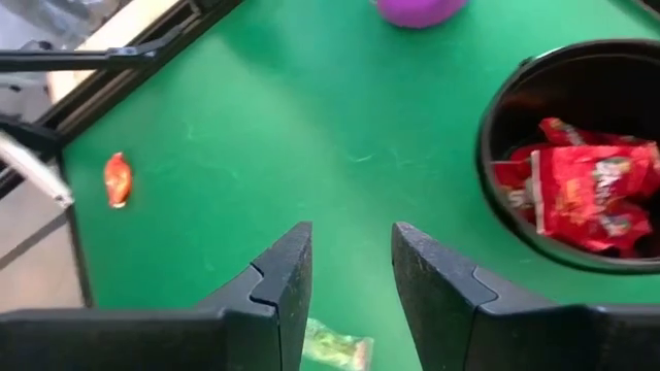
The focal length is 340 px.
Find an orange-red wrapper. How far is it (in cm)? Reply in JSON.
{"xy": [118, 178], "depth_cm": 47.8}
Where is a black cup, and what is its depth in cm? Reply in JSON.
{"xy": [588, 83], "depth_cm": 25.0}
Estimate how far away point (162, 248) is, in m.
0.441
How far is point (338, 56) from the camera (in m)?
0.424
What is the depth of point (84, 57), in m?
0.468
